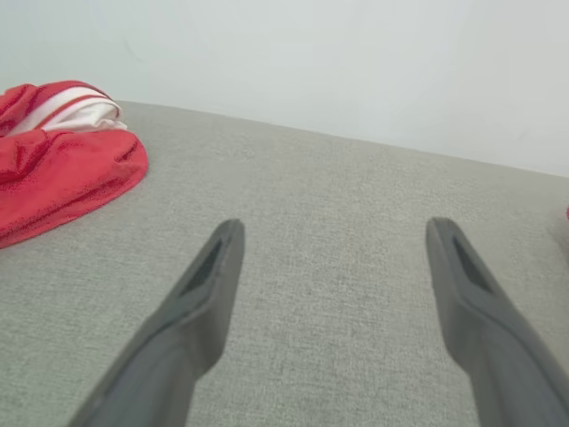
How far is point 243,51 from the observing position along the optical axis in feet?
2.179

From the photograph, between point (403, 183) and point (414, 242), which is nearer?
point (414, 242)

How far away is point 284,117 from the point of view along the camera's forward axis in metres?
0.699

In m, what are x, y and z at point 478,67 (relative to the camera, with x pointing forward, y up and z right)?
(0.620, 0.206, 0.275)

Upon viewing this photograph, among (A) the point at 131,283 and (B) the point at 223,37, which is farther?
(B) the point at 223,37

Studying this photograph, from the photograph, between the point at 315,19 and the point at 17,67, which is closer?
the point at 315,19

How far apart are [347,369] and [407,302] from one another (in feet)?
0.208

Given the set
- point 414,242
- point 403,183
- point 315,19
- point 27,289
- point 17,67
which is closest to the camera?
point 27,289

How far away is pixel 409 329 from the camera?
259 mm

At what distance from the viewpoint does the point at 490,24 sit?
0.592m

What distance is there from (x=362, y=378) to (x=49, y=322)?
0.550 feet

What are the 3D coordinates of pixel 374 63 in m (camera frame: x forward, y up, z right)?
(0.642, 0.214, 0.130)

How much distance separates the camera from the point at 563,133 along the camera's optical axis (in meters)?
0.641

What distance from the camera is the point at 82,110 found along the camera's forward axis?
37.6 cm

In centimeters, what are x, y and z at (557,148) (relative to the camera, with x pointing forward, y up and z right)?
(65.4, 10.0, 41.6)

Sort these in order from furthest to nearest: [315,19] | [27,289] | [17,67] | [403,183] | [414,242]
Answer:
[17,67]
[315,19]
[403,183]
[414,242]
[27,289]

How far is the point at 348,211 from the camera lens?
1.164 feet

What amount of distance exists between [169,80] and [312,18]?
23.2 cm

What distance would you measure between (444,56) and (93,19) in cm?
50.3

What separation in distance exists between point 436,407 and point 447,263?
0.165 meters

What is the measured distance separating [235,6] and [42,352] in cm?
53.7

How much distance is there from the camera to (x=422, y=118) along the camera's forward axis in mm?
666

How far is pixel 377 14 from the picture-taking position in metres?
0.611
